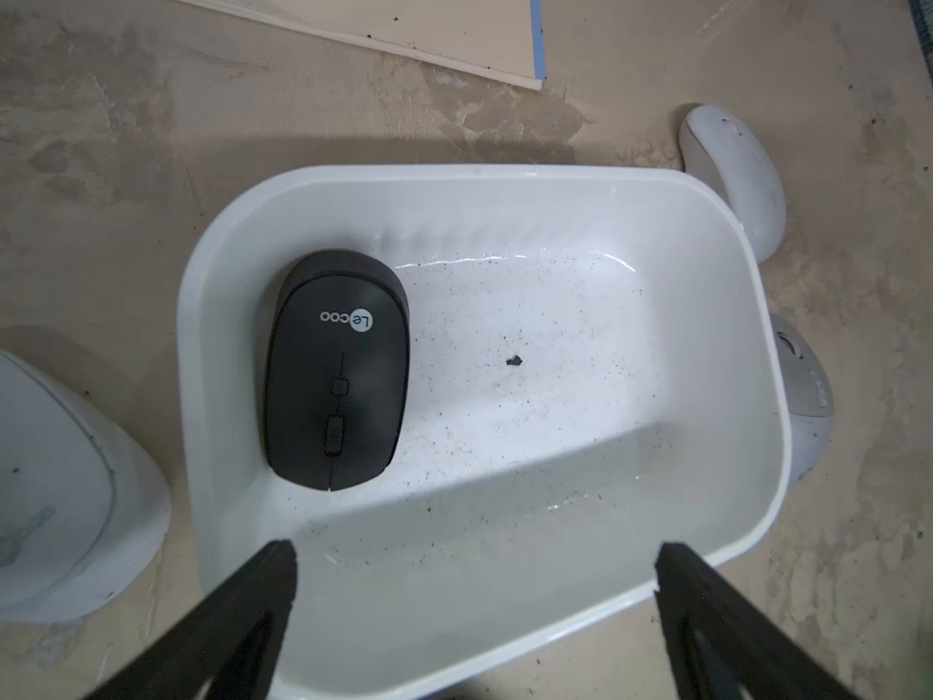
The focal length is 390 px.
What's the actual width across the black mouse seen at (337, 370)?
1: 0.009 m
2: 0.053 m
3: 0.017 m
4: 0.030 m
2
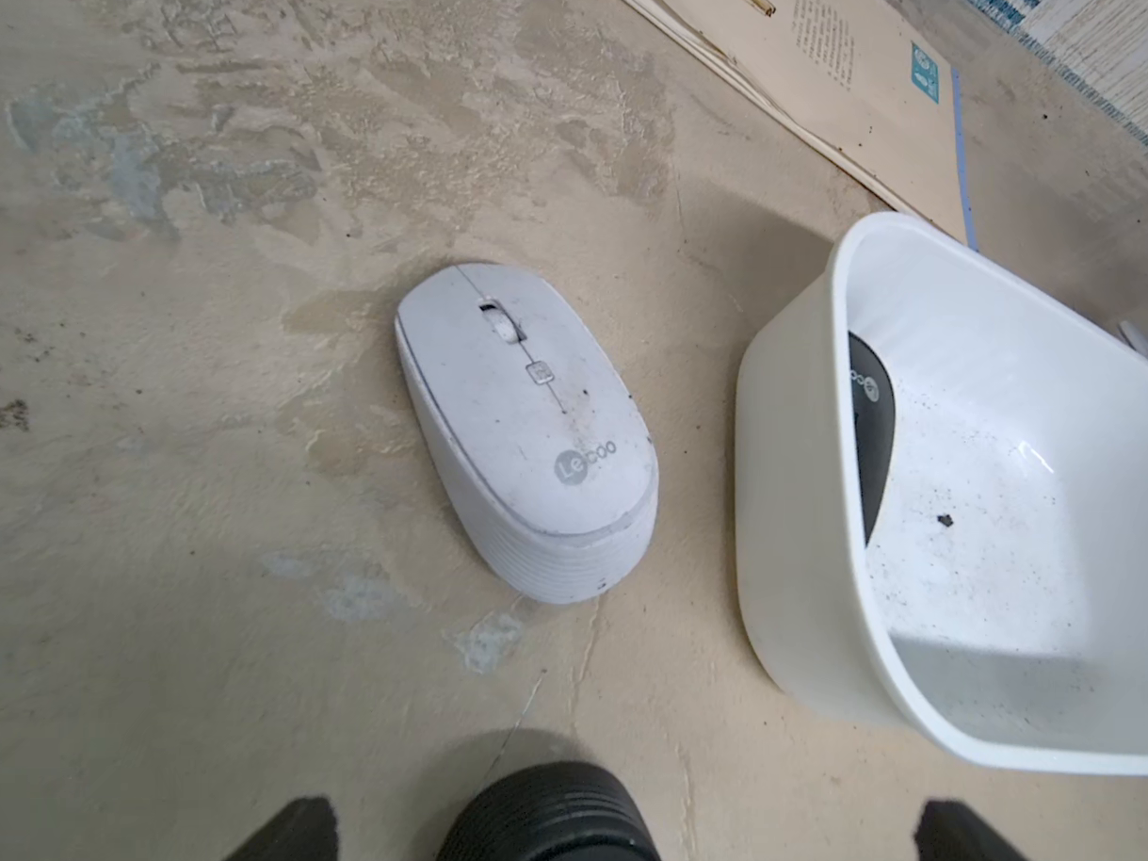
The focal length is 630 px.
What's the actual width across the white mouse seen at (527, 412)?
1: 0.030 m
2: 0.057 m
2
